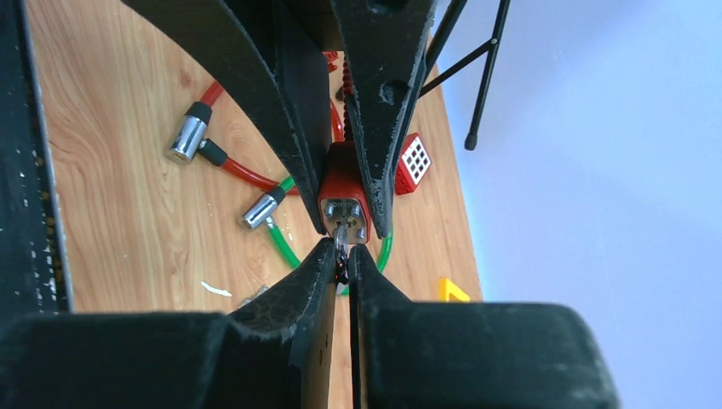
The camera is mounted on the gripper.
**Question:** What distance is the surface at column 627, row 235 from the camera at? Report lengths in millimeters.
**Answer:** 641 millimeters

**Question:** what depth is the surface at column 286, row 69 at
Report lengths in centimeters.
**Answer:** 10.4 centimeters

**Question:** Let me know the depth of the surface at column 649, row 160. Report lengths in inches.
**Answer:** 24.2 inches

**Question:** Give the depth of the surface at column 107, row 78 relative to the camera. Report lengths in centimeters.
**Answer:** 30.7 centimeters

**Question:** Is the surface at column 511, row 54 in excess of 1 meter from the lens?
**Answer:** no

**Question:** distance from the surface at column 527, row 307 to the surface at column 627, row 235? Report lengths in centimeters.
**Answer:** 76.5 centimeters

